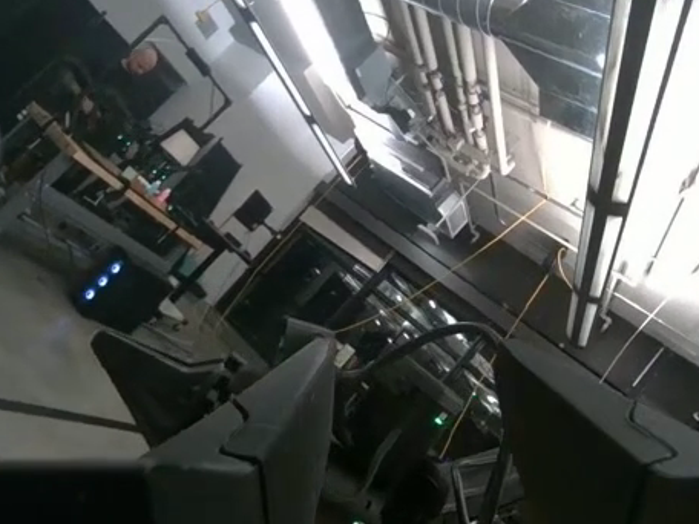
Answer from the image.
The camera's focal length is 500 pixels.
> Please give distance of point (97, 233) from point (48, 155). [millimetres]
The distance is about 562 mm.
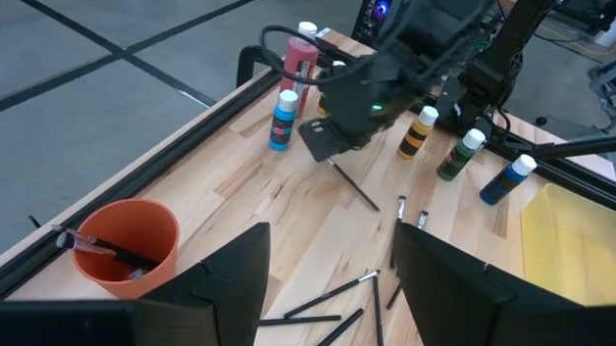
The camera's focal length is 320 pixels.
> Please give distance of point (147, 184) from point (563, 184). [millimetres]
The distance is about 750 mm.
